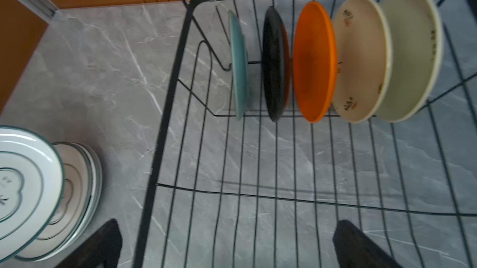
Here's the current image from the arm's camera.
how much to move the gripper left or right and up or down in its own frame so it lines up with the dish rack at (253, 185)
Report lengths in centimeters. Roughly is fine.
right by 4, down by 16
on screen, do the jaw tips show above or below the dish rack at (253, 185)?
below
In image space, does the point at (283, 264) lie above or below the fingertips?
below
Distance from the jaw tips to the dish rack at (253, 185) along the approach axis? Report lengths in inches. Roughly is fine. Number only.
7
